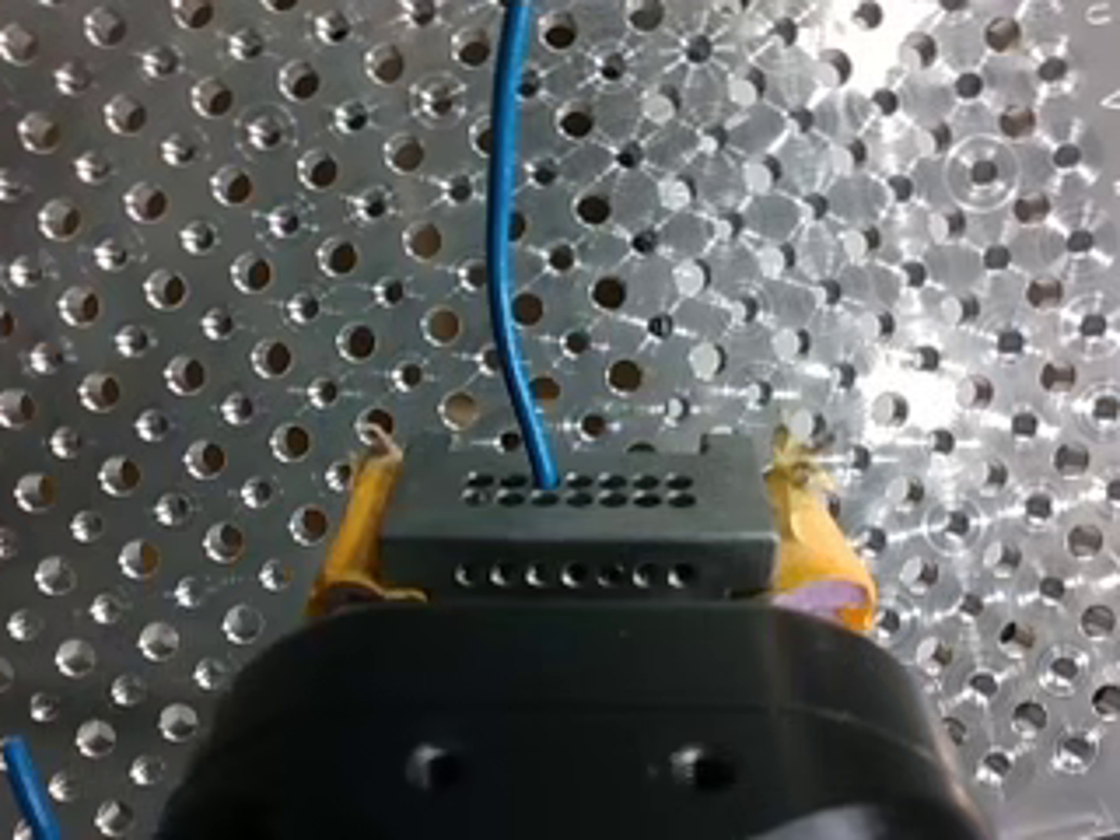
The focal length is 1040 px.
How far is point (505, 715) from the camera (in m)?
0.076
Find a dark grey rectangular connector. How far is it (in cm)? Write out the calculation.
Location: (652, 526)
Edge pixels: (386, 518), (771, 518)
Size in pixels = 771 - 386 = 385 px
Real size ~ 4.2 cm
Depth = focal length * real size / size in pixels = 1040 * 4.2 / 385 = 11.3 cm
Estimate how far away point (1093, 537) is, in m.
0.256
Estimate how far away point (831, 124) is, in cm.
24.6
